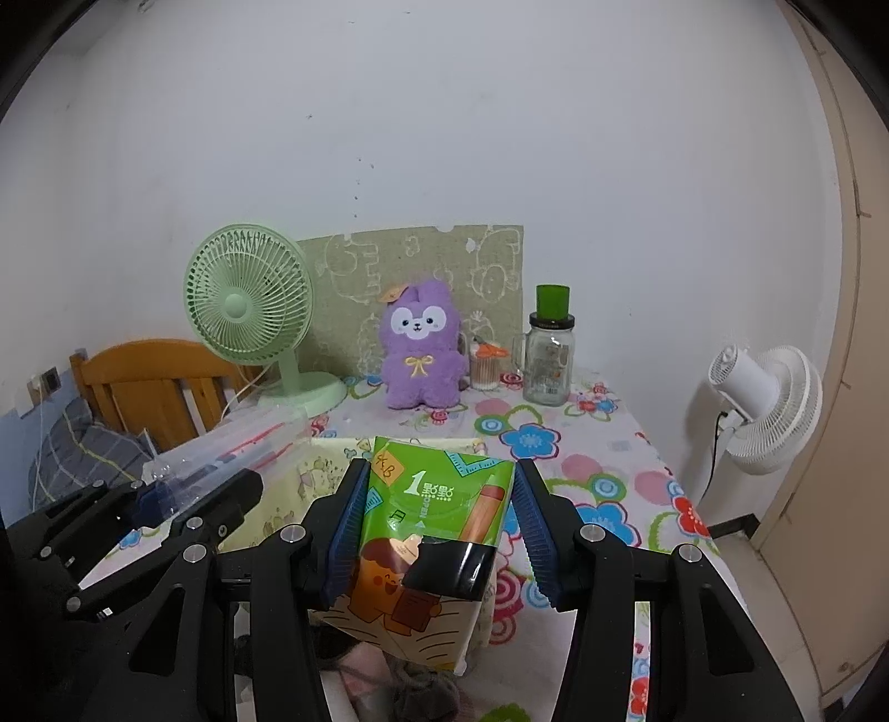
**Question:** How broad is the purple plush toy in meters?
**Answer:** Approximately 0.121 metres.

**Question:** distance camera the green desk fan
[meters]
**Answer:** That's 0.397 metres.

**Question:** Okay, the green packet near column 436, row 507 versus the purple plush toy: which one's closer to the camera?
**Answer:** That would be the green packet.

